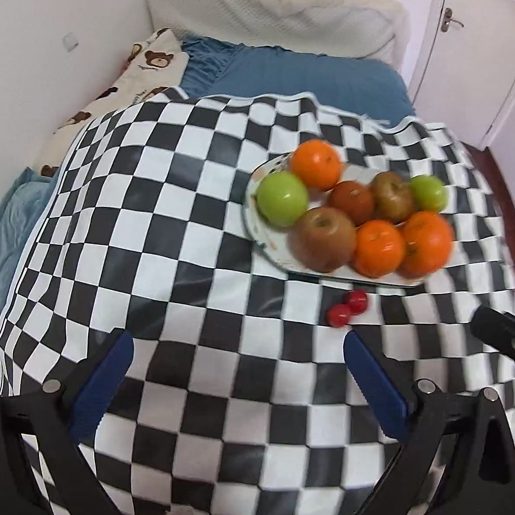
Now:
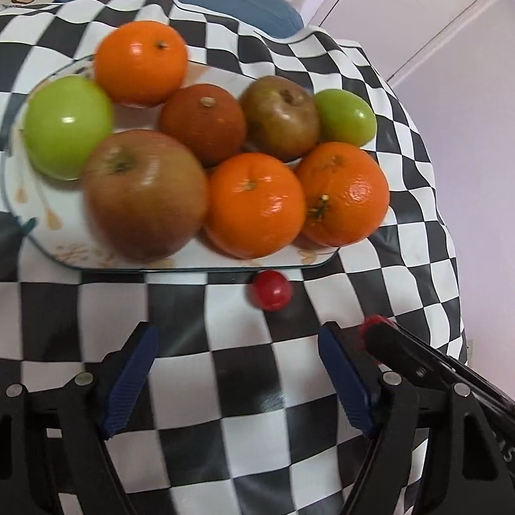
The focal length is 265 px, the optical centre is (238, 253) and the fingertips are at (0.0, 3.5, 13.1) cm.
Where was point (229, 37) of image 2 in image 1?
[357, 137]
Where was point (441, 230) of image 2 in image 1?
[500, 269]
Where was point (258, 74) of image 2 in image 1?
[377, 165]
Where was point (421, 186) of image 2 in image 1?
[487, 236]
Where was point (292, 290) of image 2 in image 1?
[396, 300]
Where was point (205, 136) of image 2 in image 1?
[354, 210]
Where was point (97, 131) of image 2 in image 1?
[302, 203]
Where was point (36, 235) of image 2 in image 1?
[266, 251]
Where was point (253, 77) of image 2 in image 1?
[374, 168]
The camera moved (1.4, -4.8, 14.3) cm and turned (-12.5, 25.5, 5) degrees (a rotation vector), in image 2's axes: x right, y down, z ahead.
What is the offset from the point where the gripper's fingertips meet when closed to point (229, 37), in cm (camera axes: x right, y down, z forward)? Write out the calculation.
Same point in image 1: (357, 137)
Lens distortion: too large to triangulate
Estimated depth ≈ 20.2 cm
Right of the camera ≈ -1.0 cm
Down from the camera ≈ -21.8 cm
Offset = (right, down, depth) − fingertips = (-1.0, -21.8, 20.2) − (0.0, 3.5, 13.1) = (-1.0, -25.3, 7.1) cm
Between the fingers? no
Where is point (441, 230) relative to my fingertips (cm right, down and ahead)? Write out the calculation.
Same point in image 1: (500, 269)
Lens distortion: too large to triangulate
Estimated depth ≈ 23.4 cm
Right of the camera ≈ 22.8 cm
Down from the camera ≈ -2.6 cm
Offset = (right, down, depth) − fingertips = (22.8, -2.6, 23.4) − (0.0, 3.5, 13.1) = (22.8, -6.1, 10.3) cm
Between the fingers? no
